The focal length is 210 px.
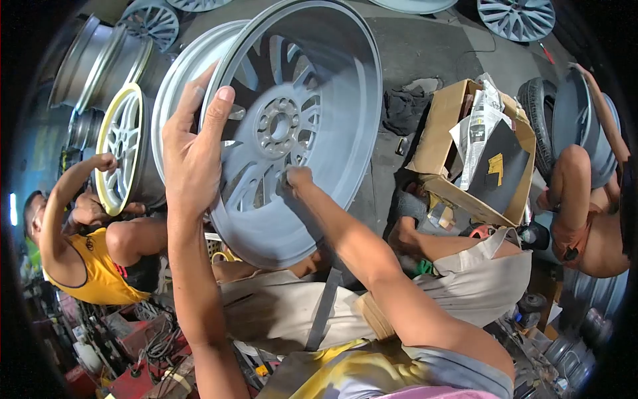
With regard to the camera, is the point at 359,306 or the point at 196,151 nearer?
the point at 196,151

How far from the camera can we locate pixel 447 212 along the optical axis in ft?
2.107

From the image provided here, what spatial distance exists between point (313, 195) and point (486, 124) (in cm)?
53.5

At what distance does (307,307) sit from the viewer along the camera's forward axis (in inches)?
13.92

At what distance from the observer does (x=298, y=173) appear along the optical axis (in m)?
0.460

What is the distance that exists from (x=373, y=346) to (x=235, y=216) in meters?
0.409

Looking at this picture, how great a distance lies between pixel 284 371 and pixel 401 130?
29.19 inches

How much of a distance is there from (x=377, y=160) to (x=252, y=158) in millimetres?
430

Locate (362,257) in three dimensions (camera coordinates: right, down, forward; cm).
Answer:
(6.8, 9.0, 35.5)

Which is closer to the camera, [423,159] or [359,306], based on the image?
[359,306]

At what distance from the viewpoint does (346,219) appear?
389mm

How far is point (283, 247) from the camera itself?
42.1 cm

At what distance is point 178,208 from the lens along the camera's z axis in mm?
141

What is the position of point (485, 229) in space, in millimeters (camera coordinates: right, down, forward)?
(591, 79, 576)

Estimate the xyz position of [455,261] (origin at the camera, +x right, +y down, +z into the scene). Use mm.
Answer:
(267, 110, 344)

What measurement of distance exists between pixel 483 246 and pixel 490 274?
65 mm

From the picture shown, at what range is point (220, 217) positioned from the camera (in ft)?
0.679

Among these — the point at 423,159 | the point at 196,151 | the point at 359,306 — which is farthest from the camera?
the point at 423,159

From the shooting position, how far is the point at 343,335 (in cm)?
33.0

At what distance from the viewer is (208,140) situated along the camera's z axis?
5.27 inches

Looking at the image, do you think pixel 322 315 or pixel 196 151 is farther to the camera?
pixel 322 315

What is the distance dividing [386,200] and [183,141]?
647 mm

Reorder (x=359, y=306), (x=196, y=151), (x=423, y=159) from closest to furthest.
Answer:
(x=196, y=151) < (x=359, y=306) < (x=423, y=159)
